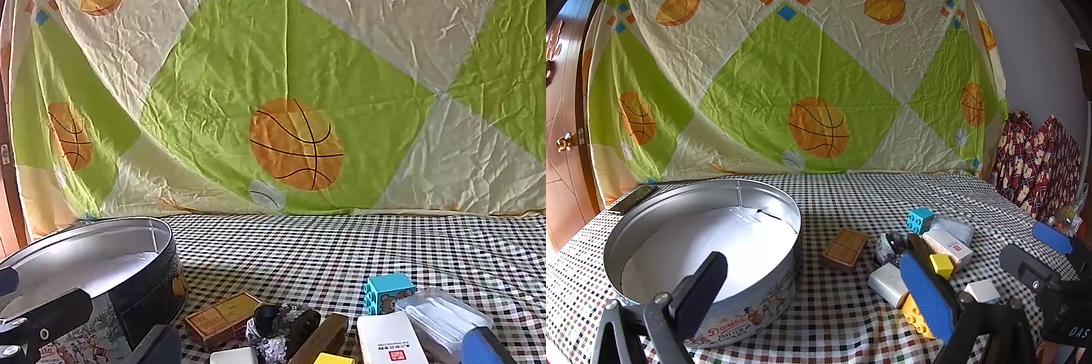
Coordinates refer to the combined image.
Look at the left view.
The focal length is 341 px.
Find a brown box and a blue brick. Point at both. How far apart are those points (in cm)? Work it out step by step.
Brown box: at (222, 317), depth ~ 29.2 cm
Blue brick: at (389, 292), depth ~ 29.9 cm
Gap across the image ~ 15.2 cm
Depth gap = 29.9 - 29.2 = 0.7 cm
Distance = sqrt(gap across the image**2 + depth gap**2) = sqrt(15.2**2 + 0.7**2) = 15.2 cm
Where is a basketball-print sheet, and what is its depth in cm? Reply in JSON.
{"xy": [316, 71], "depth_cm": 49.4}
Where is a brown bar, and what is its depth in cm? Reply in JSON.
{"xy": [301, 363], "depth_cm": 22.2}
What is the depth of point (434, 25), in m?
0.442
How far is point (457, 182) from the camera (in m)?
0.531
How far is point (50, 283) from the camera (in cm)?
36.7
